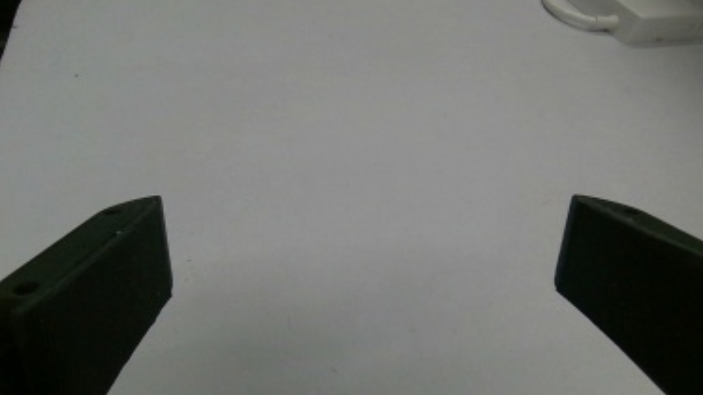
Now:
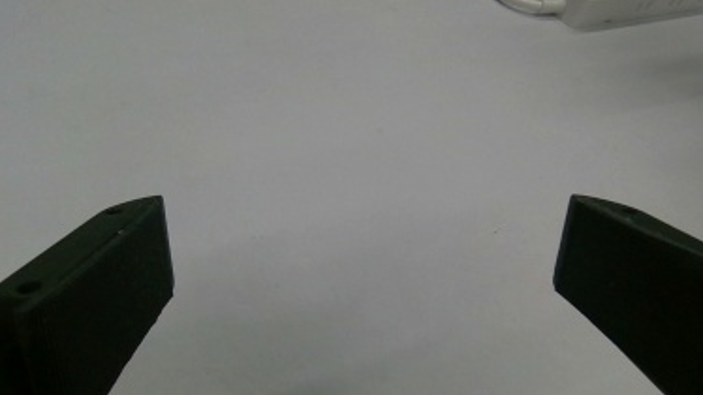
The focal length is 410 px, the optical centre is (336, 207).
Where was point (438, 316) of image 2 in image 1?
[494, 265]
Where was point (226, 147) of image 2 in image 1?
[315, 117]
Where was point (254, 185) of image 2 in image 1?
[339, 148]
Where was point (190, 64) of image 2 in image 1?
[283, 49]
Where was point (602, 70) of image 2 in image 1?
[651, 82]
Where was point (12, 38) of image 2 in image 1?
[140, 19]
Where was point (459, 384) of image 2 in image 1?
[511, 318]
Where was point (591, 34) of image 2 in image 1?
[641, 51]
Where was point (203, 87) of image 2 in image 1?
[295, 68]
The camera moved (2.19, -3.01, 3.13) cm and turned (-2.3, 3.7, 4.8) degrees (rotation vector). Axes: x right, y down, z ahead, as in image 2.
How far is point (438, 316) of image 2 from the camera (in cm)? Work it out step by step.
In image 1: (494, 265)
Lens distortion: small
Corrected for the turn = (494, 265) rotated by (2.3, -3.7, -4.8) degrees = (467, 235)
Parallax in y = 235 − 316 = -81 px
Pixels from centre = 235 − 207 = 28 px
Depth = (focal length × move down − pixels from centre × move ahead) / parallax = (410 × (-3.01) − 28 × 3.13) / (-81) = (-1234.1 − 87.64) / (-81) = -1321.74 / (-81) = 16.3 cm
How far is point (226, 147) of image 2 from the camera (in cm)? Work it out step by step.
In image 1: (315, 117)
Lens distortion: small
Corrected for the turn = (315, 117) rotated by (2.3, -3.7, -4.8) degrees = (280, 102)
Parallax in x = 280 − 226 = 54 px
Pixels from centre = 280 − 336 = -56 px
Depth = (focal length × move right − pixels from centre × move ahead) / parallax = (410 × 2.19 − (-56) × 3.13) / 54 = (897.9 − (-175.28)) / 54 = 1073.18 / 54 = 19.9 cm
